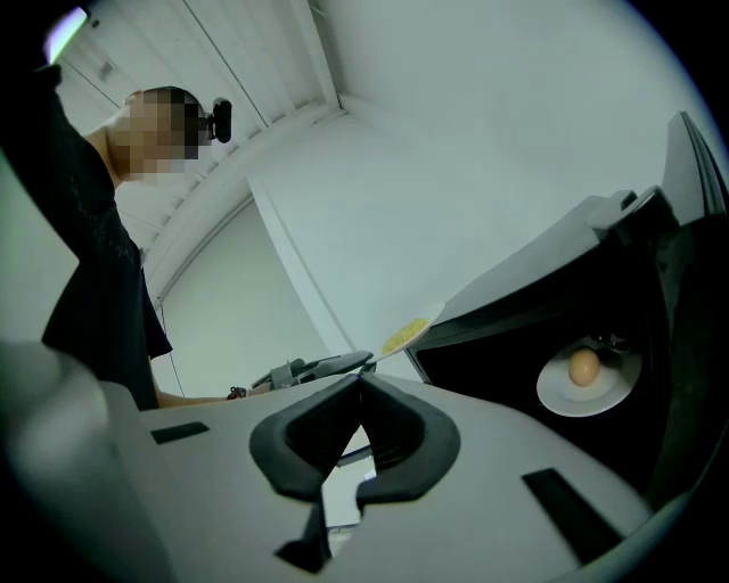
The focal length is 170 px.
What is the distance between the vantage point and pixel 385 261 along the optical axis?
80.5cm

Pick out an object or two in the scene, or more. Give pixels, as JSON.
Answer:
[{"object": "yellow food plate", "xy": [408, 334]}, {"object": "egg", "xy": [586, 380]}]

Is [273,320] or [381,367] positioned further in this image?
[273,320]

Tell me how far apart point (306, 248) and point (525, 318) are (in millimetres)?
925

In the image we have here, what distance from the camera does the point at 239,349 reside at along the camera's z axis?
104.5 cm

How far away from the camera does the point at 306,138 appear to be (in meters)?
1.081

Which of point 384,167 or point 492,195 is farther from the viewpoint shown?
point 384,167

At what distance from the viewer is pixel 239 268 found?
45.40 inches

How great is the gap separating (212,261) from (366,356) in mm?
1721

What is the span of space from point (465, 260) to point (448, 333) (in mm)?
671

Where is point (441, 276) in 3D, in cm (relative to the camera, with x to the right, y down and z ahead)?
(34.6, -6.4, 75.2)

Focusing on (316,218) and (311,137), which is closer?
(316,218)

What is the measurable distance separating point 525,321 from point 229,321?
60.61 inches

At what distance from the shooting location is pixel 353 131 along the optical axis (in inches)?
40.02

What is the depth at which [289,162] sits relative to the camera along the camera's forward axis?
1048mm

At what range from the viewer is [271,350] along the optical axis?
1.005 metres

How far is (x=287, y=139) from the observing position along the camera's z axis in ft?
3.674

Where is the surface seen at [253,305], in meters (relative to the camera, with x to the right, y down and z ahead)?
(-0.788, 0.110, 1.077)
